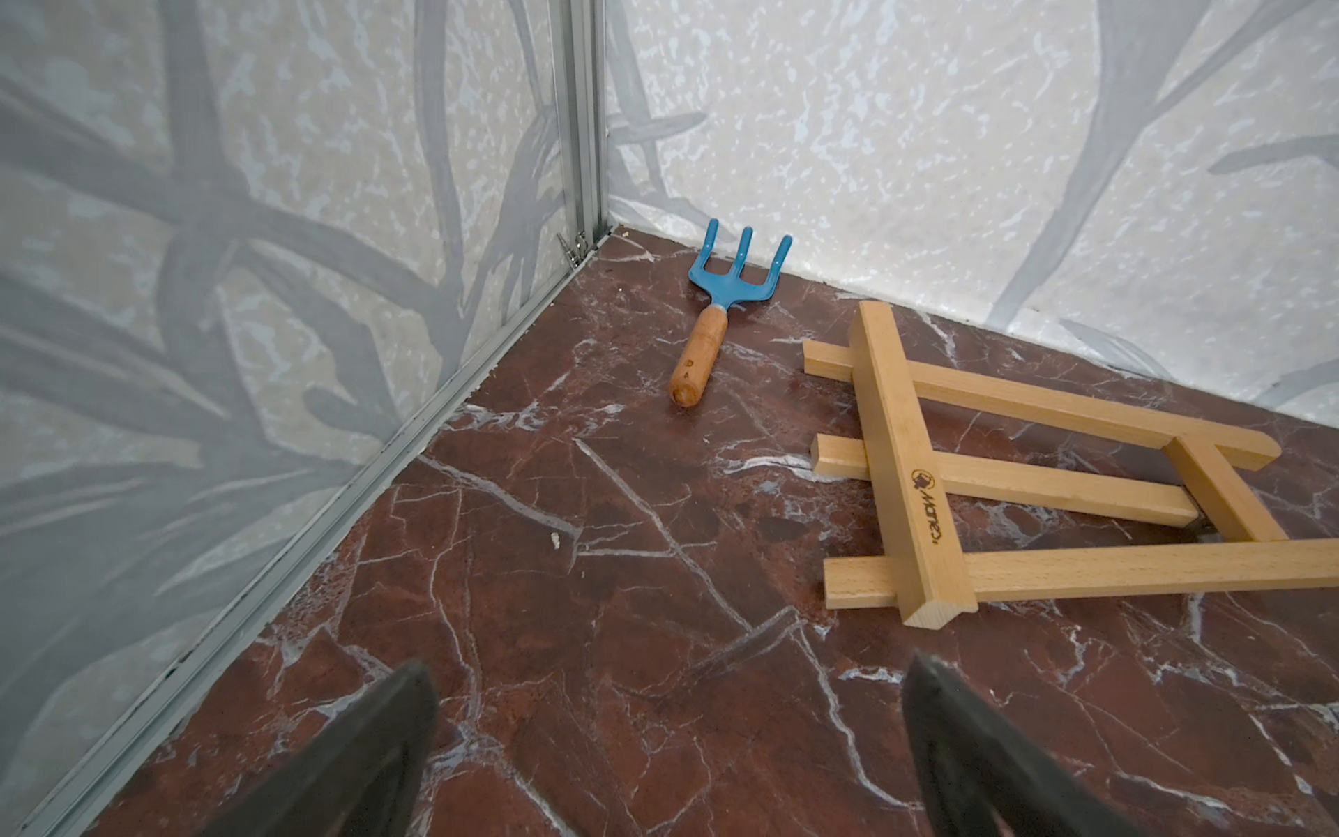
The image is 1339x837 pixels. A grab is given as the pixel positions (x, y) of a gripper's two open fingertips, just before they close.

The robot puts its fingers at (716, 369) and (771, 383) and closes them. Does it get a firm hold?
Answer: No

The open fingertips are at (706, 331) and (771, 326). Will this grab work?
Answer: No

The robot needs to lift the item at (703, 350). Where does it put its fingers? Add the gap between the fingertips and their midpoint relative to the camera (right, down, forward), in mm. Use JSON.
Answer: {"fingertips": [[671, 352], [729, 369]], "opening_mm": 43, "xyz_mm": [24, -36, 326]}

